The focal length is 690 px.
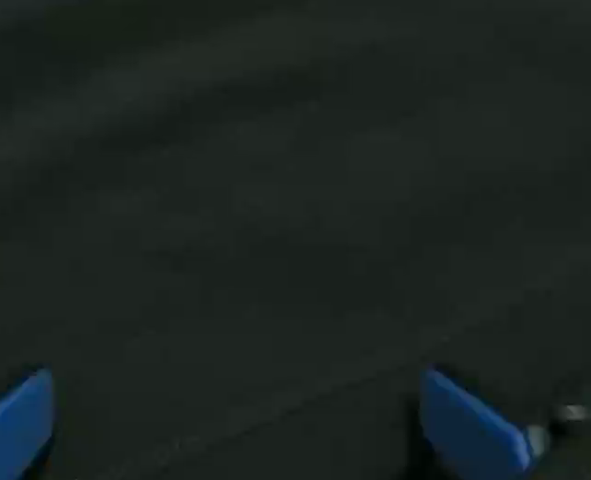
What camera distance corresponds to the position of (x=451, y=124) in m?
0.20

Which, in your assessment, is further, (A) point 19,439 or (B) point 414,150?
(B) point 414,150

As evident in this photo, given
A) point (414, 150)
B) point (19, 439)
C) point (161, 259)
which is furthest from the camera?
point (414, 150)

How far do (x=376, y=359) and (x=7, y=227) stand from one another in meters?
0.10

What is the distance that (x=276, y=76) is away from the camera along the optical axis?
193 mm

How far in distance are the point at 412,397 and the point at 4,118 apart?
13.1 cm

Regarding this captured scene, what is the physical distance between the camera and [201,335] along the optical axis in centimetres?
15.9

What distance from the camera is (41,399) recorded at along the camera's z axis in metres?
0.13

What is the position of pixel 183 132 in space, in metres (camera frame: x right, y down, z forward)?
(-0.030, -0.029, 0.181)

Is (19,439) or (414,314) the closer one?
(19,439)

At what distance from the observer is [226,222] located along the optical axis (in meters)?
0.17

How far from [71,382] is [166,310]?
0.03 m

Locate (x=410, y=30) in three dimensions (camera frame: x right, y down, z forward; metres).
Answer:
(0.037, -0.066, 0.210)

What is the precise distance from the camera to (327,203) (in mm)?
180

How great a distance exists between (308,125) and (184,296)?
6.0 centimetres

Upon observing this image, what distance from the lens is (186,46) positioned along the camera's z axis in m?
0.20

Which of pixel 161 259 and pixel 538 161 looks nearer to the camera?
pixel 161 259

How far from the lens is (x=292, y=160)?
184mm

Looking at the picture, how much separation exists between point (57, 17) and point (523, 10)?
0.15 metres

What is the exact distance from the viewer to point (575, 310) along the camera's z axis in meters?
0.18

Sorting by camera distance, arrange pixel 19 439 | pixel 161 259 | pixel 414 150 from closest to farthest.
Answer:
pixel 19 439, pixel 161 259, pixel 414 150

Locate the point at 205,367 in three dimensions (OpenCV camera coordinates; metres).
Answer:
(-0.020, 0.029, 0.156)

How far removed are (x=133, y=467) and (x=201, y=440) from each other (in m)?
0.02
